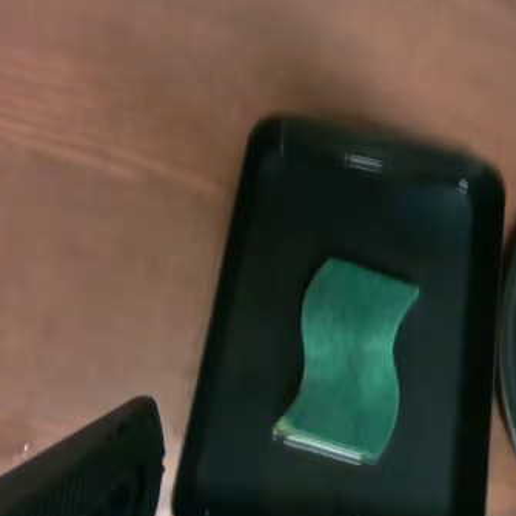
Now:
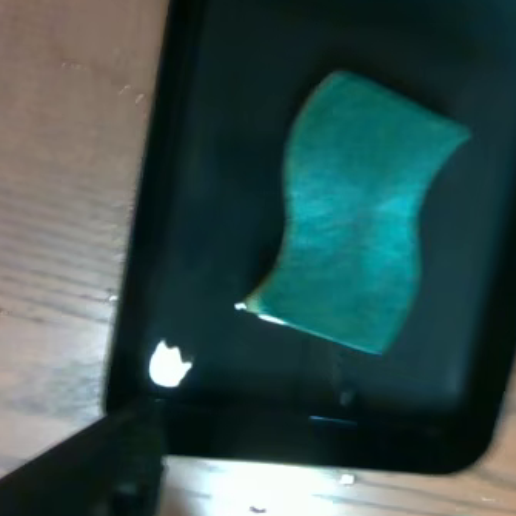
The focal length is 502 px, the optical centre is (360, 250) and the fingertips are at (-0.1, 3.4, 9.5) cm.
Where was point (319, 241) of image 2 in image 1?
[326, 374]
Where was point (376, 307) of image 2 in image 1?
[371, 419]
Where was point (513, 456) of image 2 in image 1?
out of view
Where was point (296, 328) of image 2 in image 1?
[313, 445]
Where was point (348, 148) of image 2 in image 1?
[341, 308]
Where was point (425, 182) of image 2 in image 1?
[395, 326]
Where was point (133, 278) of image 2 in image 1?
[196, 412]
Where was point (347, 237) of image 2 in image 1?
[345, 369]
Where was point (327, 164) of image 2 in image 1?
[327, 319]
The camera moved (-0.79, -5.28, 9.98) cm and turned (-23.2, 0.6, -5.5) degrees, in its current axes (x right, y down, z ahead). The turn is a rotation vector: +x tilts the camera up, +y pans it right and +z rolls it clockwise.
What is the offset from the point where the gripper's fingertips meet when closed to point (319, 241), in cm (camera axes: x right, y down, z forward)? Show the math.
In image 1: (326, 374)
Lens distortion: small
Without the rotation = (326, 374) rotated by (23.2, -0.6, 5.5) degrees = (319, 164)
Shift in y = 164 - 241 = -77 px
Pixels from centre = 164 - 250 = -86 px
Depth = (focal length × move down - pixels from centre × move ahead) / shift = (502 × (-5.28) - (-86) × 9.98) / (-77) = (-2650.56 - (-858.28)) / (-77) = -1792.28 / (-77) = 23.3 cm
Right of the camera = (x - centre x) × depth / focal length = (319 - 360) × 23.3 / 502 = -1.9 cm
Down from the camera = (y - centre y) × depth / focal length = (241 - 250) × 23.3 / 502 = -0.4 cm
From the fingertips = (right, down, depth) - fingertips = (-1.9, -0.4, 23.3) - (-0.1, 3.4, 9.5) = (-1.8, -3.8, 13.8) cm
If I closed now, would that point be between the fingertips? no
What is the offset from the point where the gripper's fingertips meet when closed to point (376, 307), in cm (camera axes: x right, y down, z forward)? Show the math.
In image 1: (371, 419)
Lens distortion: small
Without the rotation = (371, 419) rotated by (23.2, -0.6, 5.5) degrees = (359, 210)
Shift in y = 210 - 307 = -97 px
Pixels from centre = 210 - 250 = -40 px
Depth = (focal length × move down - pixels from centre × move ahead) / shift = (502 × (-5.28) - (-40) × 9.98) / (-97) = (-2650.56 - (-399.2)) / (-97) = -2251.36 / (-97) = 23.2 cm
Right of the camera = (x - centre x) × depth / focal length = (376 - 360) × 23.2 / 502 = 0.7 cm
Down from the camera = (y - centre y) × depth / focal length = (307 - 250) × 23.2 / 502 = 2.6 cm
From the fingertips = (right, down, depth) - fingertips = (0.7, 2.6, 23.2) - (-0.1, 3.4, 9.5) = (0.8, -0.8, 13.7) cm
If I closed now, would that point be between the fingertips? no
